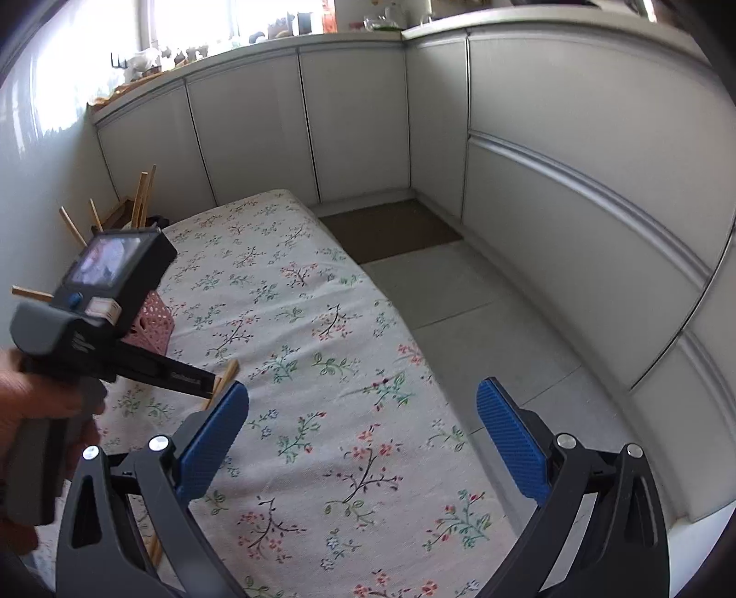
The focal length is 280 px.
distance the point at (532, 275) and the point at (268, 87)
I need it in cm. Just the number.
101
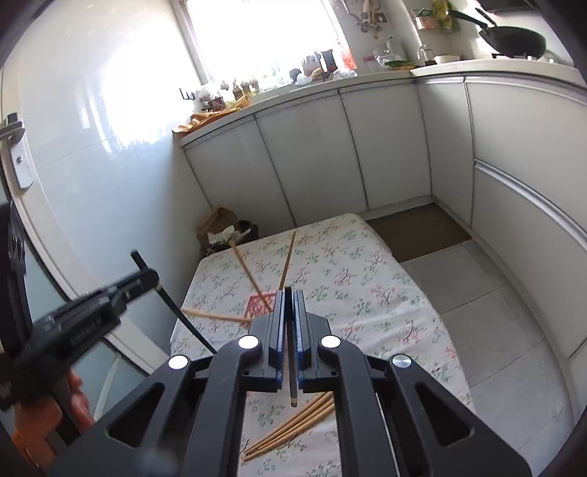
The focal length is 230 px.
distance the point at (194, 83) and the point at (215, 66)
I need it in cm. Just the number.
23
